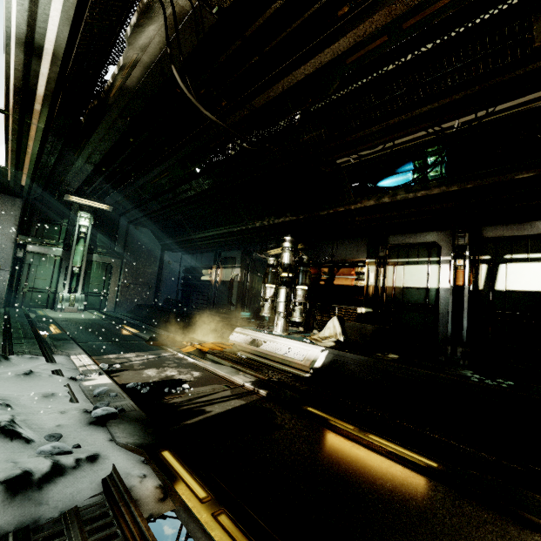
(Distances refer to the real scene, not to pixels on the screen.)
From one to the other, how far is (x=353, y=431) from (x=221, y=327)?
5.53 m

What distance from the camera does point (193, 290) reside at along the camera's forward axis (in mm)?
13155

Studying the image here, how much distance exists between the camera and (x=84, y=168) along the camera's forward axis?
9365 mm

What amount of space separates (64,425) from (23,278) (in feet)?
36.7

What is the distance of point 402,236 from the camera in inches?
253

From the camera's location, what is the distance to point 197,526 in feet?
4.91

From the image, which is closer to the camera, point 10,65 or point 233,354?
point 10,65

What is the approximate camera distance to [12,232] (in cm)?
1028

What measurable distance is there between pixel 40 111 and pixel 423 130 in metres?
6.34

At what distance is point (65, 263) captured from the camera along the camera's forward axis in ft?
37.2

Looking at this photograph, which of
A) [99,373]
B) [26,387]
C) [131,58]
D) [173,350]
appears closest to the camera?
[26,387]

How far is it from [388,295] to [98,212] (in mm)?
12082

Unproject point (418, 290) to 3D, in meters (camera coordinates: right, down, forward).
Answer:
(3.22, 0.44, 6.02)

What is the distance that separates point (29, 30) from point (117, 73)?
1.28m

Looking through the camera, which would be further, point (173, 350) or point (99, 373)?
point (173, 350)

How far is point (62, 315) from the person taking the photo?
9.61 metres

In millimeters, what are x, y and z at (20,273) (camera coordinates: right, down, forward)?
(-9270, 105, 10452)

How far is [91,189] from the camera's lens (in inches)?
449

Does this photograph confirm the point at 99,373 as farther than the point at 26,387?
Yes

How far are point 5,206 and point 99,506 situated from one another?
1266cm

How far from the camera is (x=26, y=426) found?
208cm

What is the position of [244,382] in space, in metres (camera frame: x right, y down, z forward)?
(-0.38, 1.62, 4.03)

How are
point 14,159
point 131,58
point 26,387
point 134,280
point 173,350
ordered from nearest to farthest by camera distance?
point 26,387, point 131,58, point 173,350, point 14,159, point 134,280
